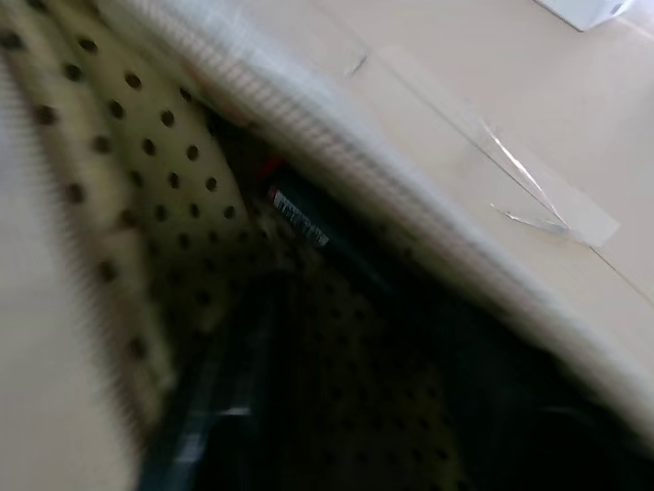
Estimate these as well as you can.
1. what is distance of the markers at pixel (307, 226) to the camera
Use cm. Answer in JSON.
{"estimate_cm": 9.1}
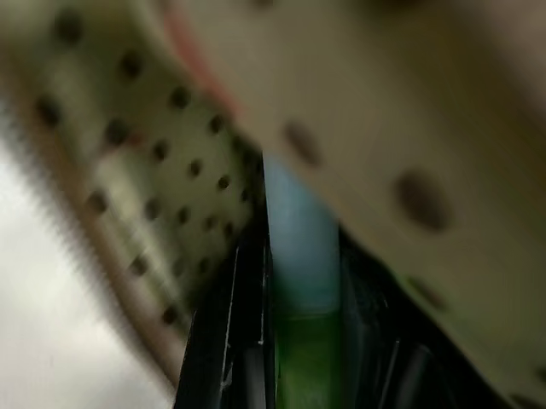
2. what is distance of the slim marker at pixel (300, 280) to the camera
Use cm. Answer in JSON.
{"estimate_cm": 7.7}
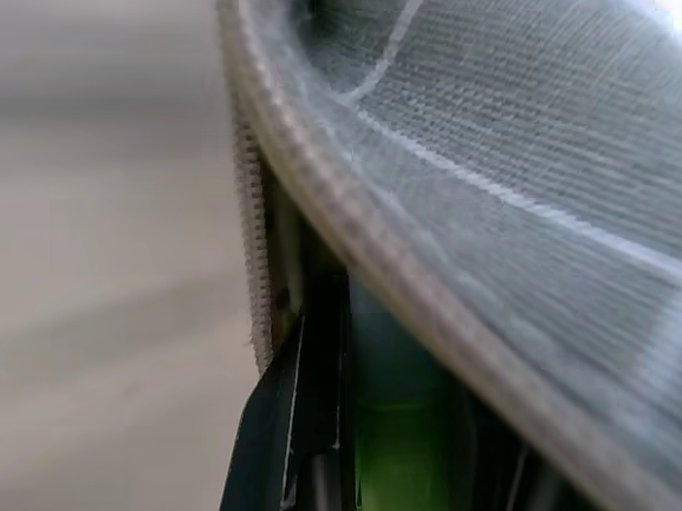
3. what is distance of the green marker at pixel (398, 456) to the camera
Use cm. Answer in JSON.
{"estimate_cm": 7.1}
